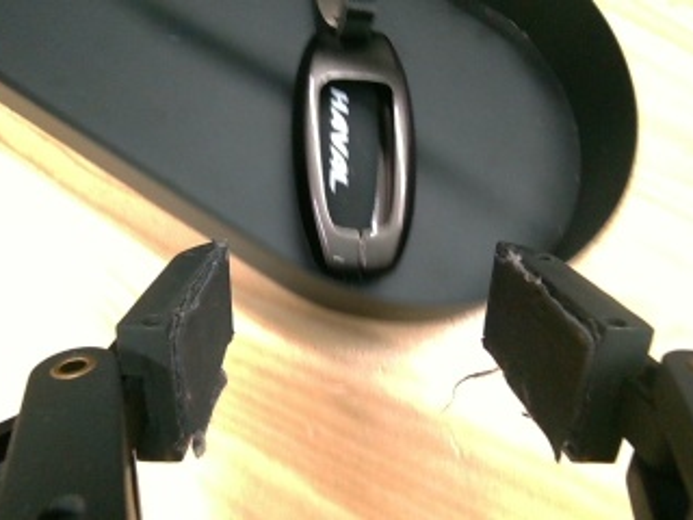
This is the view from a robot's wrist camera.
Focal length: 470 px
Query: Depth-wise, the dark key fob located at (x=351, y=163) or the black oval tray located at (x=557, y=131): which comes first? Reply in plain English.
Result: From the camera's viewpoint, the closer of the dark key fob located at (x=351, y=163) and the black oval tray located at (x=557, y=131) is the dark key fob.
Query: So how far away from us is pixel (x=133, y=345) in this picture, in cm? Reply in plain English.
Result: From where the picture was taken, pixel (x=133, y=345) is about 6.7 centimetres away.
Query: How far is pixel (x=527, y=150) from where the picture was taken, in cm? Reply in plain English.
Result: The distance between the lens and pixel (x=527, y=150) is 18.4 centimetres.
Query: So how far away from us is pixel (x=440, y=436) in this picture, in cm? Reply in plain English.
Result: From where the picture was taken, pixel (x=440, y=436) is about 14.9 centimetres away.
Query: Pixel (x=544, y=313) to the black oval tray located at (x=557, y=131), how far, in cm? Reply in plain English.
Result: Pixel (x=544, y=313) and the black oval tray located at (x=557, y=131) are 13.0 centimetres apart.
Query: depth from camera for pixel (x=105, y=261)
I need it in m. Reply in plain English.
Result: From where the picture was taken, pixel (x=105, y=261) is about 0.148 metres away.
